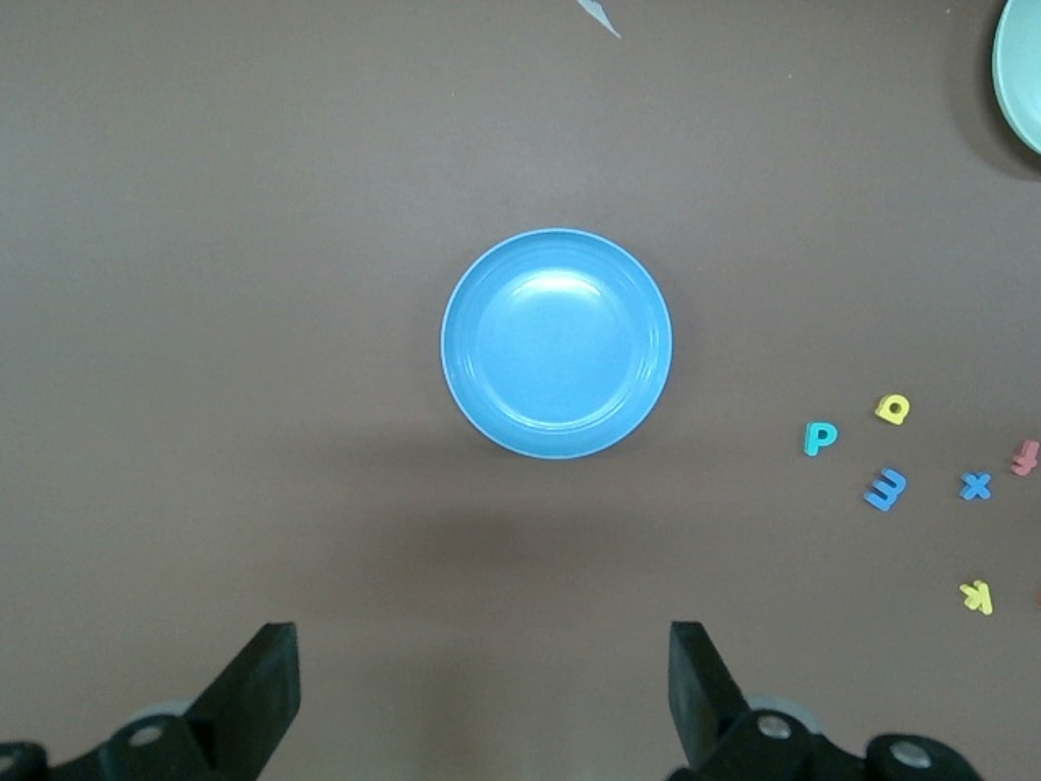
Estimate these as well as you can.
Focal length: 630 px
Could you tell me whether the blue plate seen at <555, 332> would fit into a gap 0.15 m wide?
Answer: No
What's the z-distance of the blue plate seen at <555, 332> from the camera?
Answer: The camera is 0.557 m from the blue plate seen at <555, 332>.
